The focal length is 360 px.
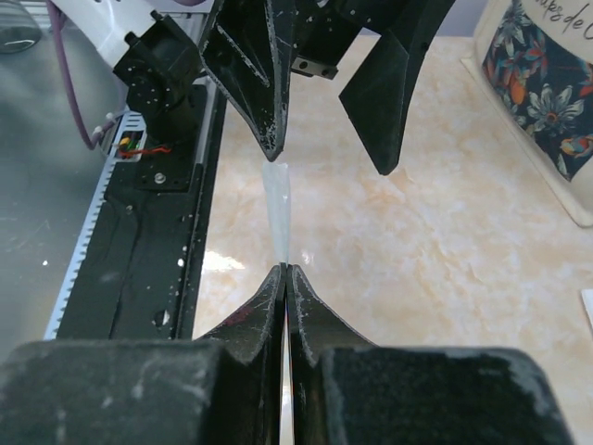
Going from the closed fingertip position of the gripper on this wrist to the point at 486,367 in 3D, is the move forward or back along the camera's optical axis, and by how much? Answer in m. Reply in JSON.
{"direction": "back", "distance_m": 0.116}

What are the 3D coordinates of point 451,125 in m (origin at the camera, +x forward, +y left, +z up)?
(0.528, -0.227, 0.146)

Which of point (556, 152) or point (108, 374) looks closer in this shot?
point (108, 374)

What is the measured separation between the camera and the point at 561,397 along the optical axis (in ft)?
1.121

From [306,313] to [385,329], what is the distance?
30.7cm

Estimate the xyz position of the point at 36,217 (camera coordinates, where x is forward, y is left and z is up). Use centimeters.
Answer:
(43.6, 31.6, 1.0)

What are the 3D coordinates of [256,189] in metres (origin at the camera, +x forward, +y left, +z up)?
(0.466, 0.051, 0.046)

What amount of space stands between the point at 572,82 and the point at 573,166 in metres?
0.100

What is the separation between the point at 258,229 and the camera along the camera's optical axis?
1.429ft

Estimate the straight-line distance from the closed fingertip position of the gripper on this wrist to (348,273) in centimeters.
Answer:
26.7

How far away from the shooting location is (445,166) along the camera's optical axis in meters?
0.488

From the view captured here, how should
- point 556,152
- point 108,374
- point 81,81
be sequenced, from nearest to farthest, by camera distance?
point 108,374 → point 556,152 → point 81,81

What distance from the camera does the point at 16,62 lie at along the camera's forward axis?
1.934ft

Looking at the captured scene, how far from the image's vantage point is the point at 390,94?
0.756 feet

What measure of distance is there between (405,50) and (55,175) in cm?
45.8

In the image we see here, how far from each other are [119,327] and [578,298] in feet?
1.608

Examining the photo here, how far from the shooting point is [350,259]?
416mm

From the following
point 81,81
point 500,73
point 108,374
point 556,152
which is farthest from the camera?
point 81,81

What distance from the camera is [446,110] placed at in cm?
54.4

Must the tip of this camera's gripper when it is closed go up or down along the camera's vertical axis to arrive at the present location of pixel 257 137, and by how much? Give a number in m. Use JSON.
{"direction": "up", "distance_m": 0.066}

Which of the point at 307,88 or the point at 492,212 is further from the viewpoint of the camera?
the point at 307,88

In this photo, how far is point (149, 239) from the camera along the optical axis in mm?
422

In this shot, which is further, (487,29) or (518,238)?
(487,29)

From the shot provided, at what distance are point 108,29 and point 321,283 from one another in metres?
0.340

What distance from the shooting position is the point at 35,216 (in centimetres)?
43.7

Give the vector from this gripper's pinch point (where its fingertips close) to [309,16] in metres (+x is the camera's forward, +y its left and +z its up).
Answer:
(0.063, -0.011, 0.143)

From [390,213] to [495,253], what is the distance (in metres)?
0.128
